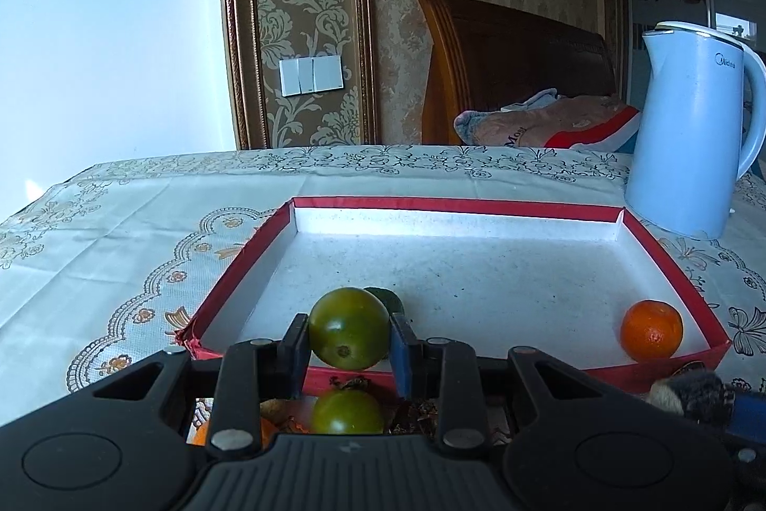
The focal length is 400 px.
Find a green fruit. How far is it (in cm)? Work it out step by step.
Pixel: (348, 321)
Edges: (348, 287), (348, 369)
Apparent size = 369 − 287 = 82 px
Actual size ≈ 3.1 cm
Distance = focal length × actual size ÷ apparent size = 400 × 3.1 ÷ 82 = 15.1 cm
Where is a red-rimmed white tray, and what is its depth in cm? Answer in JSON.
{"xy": [495, 276], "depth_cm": 28.6}
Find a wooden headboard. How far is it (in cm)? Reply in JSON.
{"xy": [495, 55], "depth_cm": 124.6}
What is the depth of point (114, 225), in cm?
41.0
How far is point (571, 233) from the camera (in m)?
0.320
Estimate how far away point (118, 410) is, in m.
0.063
